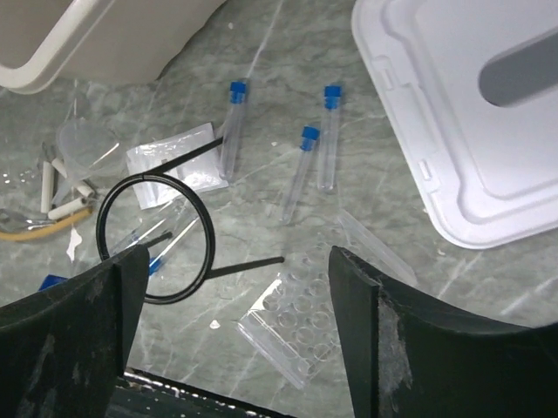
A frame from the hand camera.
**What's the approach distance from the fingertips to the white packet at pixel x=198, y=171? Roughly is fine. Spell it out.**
Seventeen centimetres

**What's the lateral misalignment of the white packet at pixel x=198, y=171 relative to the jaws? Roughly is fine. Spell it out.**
Left by four centimetres

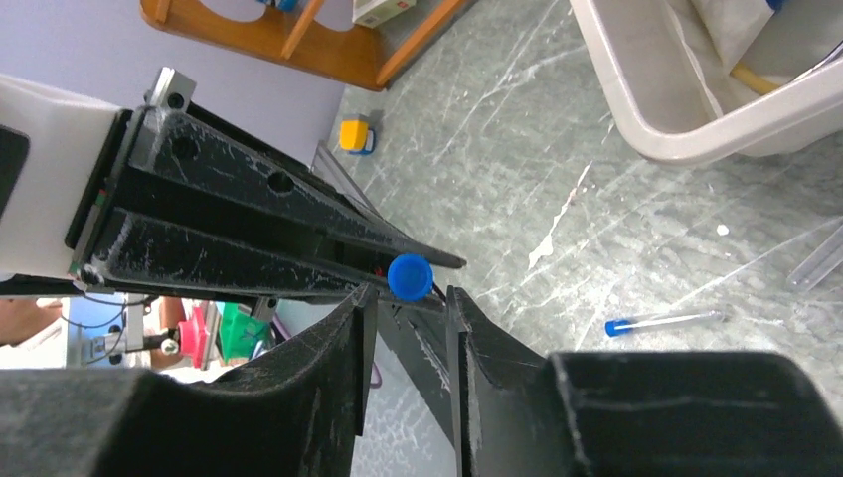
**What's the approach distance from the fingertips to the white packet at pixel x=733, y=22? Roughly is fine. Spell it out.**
Eighteen centimetres

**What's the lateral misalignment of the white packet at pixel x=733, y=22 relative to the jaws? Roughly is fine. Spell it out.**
Right by nineteen centimetres

